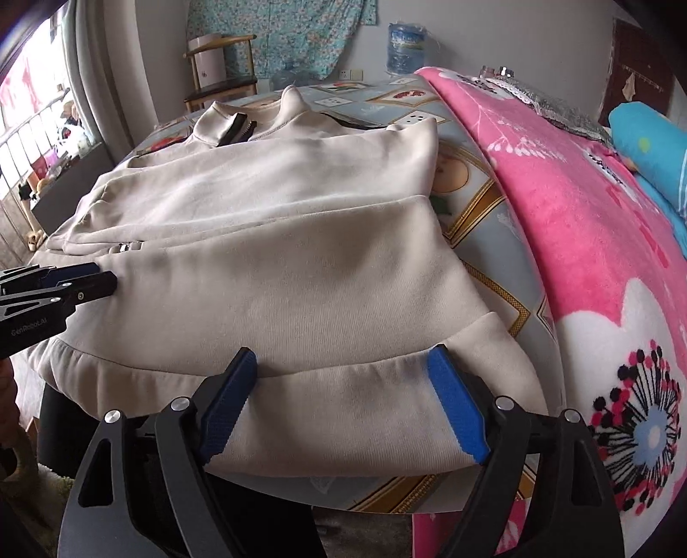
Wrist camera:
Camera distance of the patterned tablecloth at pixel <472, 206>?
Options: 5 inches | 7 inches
7 inches
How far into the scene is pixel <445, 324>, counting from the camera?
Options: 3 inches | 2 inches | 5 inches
5 inches
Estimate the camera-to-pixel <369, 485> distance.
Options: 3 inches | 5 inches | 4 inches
4 inches
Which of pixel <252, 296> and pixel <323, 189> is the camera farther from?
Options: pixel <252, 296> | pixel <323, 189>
pixel <323, 189>
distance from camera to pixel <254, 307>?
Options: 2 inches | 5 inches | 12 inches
5 inches
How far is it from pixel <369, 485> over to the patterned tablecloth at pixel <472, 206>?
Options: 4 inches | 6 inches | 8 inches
8 inches
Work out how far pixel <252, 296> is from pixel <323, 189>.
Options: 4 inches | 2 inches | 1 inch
4 inches
